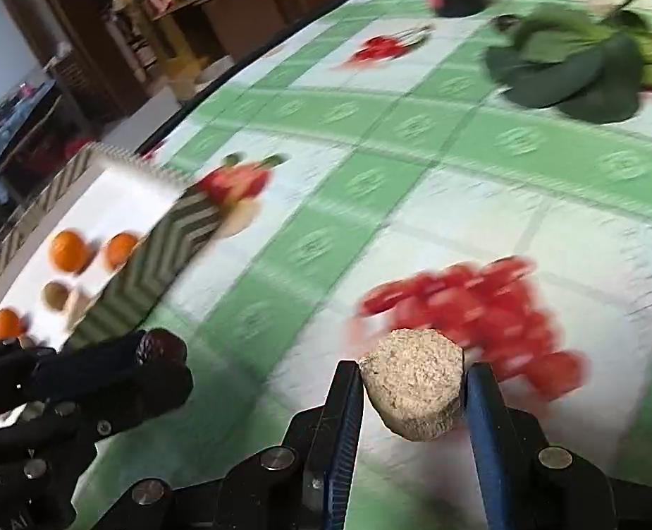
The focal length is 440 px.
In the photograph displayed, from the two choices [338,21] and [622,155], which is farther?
[338,21]

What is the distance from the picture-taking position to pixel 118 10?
11.407 ft

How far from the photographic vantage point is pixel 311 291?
0.674ft

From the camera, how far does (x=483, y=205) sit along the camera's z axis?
0.193 meters

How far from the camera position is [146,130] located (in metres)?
2.882

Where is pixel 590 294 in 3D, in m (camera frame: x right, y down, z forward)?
(0.100, 0.012, 0.143)

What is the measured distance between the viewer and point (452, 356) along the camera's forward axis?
0.115m

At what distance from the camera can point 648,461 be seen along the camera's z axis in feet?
0.326

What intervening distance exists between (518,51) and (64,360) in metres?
0.294

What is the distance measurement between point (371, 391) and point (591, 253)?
0.110 meters

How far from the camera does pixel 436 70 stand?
0.291m

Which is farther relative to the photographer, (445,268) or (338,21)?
(338,21)

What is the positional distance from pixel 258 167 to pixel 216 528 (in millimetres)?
262

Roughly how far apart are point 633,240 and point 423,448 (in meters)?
0.120

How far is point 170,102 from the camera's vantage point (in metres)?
3.052

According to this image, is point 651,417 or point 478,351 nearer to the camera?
point 651,417

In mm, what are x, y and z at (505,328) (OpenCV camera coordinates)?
(66, 24, 152)

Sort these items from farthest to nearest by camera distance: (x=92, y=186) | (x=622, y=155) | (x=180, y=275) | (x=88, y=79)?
(x=88, y=79), (x=92, y=186), (x=180, y=275), (x=622, y=155)

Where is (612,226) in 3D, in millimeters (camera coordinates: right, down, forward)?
(121, -17, 155)

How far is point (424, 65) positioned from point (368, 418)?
0.871 ft

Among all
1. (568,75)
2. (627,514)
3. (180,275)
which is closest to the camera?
(627,514)

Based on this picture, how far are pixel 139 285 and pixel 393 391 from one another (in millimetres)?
182

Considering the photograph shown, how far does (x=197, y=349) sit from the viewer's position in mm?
215
